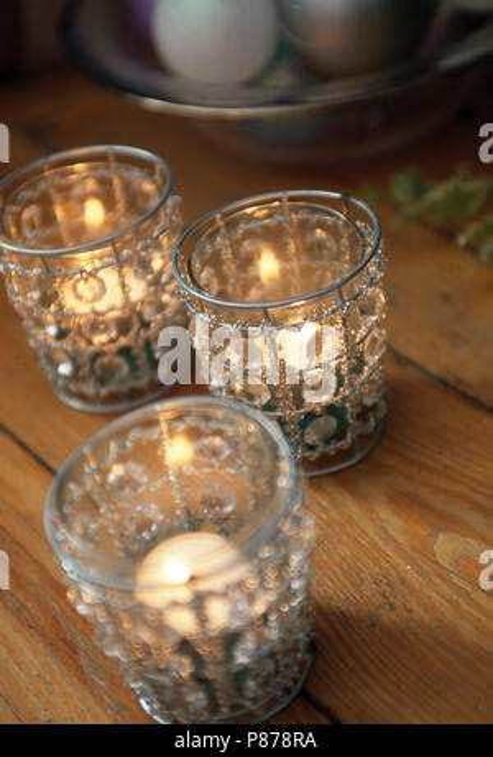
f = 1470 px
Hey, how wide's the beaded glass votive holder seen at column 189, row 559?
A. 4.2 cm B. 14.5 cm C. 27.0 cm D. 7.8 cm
D.
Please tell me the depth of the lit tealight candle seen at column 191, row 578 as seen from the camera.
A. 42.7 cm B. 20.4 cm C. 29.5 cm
A.
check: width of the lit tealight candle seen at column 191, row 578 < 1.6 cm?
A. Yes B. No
B.
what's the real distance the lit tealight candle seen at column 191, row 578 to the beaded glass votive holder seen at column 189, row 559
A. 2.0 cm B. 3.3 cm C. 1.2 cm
B.
